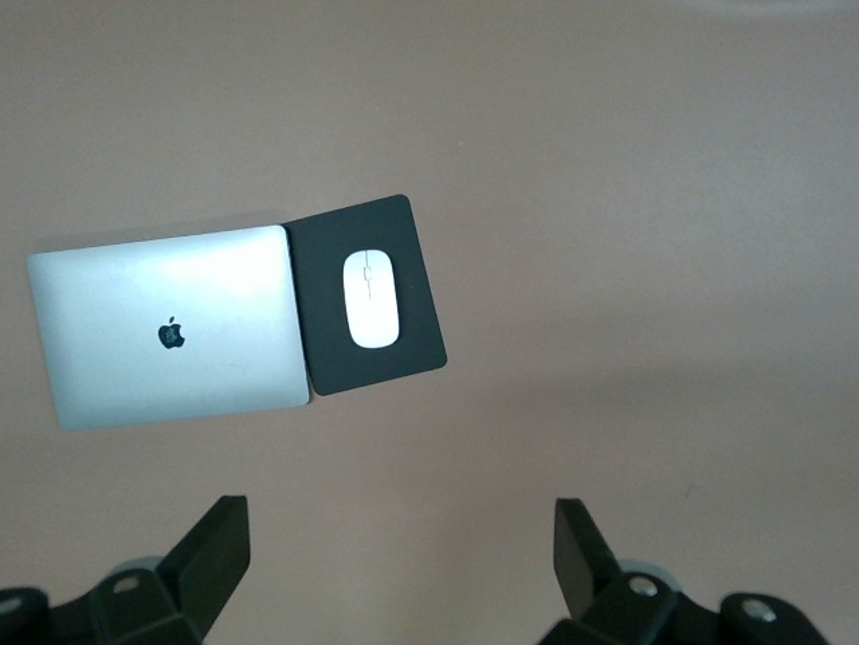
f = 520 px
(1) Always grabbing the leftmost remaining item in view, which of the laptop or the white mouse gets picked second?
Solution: the white mouse
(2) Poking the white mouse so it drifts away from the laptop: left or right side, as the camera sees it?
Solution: left
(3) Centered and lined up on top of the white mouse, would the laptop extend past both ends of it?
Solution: yes
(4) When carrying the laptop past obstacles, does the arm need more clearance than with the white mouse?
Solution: yes
